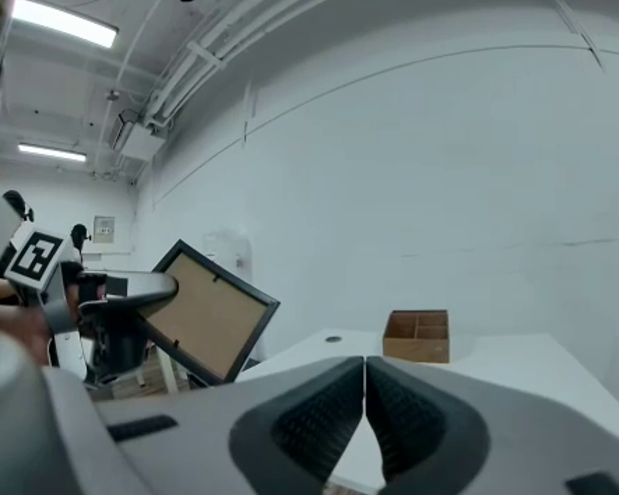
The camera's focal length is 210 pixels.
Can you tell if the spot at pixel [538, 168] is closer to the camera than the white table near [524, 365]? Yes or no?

No.

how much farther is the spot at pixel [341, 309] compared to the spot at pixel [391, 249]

The spot at pixel [341, 309] is 156 mm farther back.

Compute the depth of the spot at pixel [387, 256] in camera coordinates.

The depth is 975 mm.

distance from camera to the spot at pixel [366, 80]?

I'd say 1098 mm.

